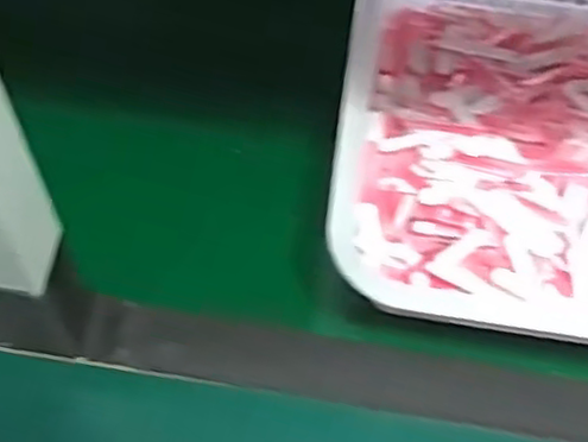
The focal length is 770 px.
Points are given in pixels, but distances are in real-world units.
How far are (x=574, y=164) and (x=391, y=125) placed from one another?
11.5 centimetres

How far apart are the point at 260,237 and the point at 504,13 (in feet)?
0.747

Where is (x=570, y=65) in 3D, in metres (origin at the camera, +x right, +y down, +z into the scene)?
(0.181, -0.099, 0.534)

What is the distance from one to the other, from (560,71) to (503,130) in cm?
6.6

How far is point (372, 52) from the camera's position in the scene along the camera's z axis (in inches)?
20.59

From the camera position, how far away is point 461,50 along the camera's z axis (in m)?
0.546

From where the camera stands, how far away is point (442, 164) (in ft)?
1.596

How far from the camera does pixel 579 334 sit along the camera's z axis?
445 mm

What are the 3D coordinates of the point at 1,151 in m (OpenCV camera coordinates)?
(-0.118, -0.027, 0.318)

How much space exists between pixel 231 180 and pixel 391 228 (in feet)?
0.432

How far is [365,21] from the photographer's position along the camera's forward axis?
52.1 centimetres

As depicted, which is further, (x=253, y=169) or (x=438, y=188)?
(x=253, y=169)

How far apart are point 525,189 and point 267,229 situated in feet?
0.608

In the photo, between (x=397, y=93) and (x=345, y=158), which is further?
(x=397, y=93)

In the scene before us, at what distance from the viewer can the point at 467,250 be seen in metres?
0.456

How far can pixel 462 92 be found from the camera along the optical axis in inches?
20.52

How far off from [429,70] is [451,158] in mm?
79

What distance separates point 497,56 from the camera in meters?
0.540

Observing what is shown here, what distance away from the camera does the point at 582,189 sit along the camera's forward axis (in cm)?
47.5

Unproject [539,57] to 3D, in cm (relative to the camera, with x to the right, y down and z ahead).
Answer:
(16.1, -10.4, 53.4)
